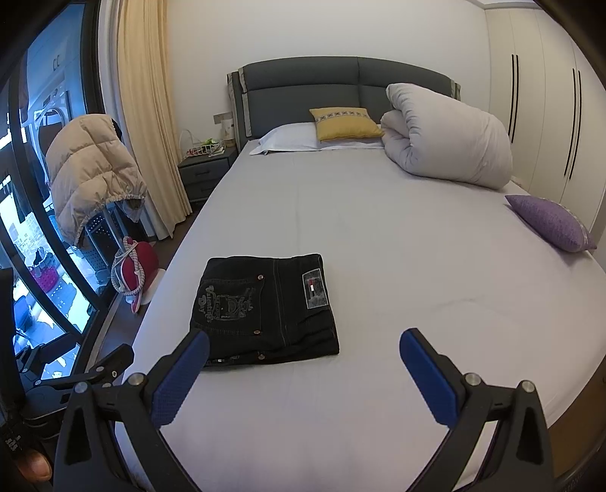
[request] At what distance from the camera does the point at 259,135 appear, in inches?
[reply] 60.2 inches
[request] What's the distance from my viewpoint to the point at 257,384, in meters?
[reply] 0.309 meters
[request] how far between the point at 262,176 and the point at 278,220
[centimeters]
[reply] 39.9 centimeters
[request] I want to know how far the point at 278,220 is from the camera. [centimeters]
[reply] 65.2 centimeters
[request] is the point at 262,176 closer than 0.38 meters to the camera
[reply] No
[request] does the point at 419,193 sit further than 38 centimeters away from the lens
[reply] Yes
